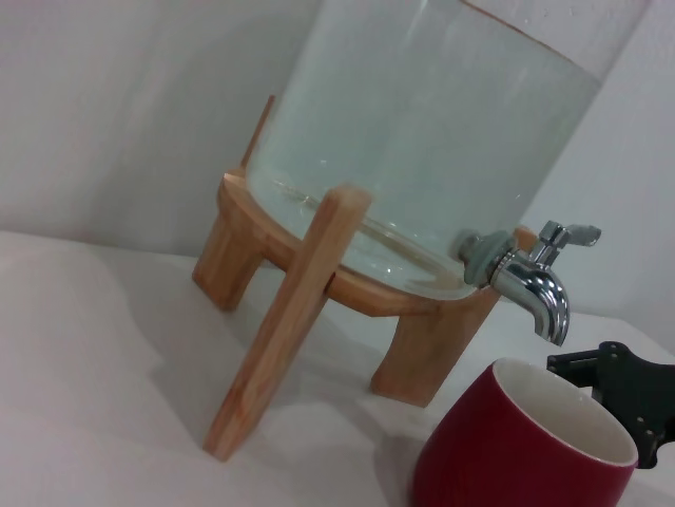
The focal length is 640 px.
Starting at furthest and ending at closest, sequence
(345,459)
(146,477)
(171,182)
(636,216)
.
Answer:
(636,216), (171,182), (345,459), (146,477)

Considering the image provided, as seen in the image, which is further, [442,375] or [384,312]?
[442,375]

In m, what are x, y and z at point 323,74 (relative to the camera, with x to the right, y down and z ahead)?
(-0.003, -0.083, 0.293)

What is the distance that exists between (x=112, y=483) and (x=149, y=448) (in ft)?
0.087

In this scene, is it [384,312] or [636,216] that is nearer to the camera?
[384,312]

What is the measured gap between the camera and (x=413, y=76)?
0.277m

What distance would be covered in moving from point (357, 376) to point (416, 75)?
0.679ft

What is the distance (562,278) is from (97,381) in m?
0.568

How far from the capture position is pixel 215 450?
0.285 m

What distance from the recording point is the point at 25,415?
0.260m

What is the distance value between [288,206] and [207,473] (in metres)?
0.127

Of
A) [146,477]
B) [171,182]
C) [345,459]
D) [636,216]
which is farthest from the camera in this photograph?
[636,216]

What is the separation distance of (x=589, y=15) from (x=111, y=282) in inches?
11.16

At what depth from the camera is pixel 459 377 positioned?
1.579ft

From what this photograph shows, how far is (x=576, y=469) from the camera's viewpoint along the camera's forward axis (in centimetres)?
25.6

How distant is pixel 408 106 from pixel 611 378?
176mm

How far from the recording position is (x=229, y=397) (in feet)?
0.901

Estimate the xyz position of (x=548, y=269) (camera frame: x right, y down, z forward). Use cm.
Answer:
(10.1, 0.6, 30.0)

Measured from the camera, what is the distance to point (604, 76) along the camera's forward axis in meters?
0.291

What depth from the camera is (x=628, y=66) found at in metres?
0.584

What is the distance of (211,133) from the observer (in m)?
0.421

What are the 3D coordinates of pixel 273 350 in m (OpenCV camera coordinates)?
(-0.024, 0.039, 0.266)

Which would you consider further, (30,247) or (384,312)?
(30,247)
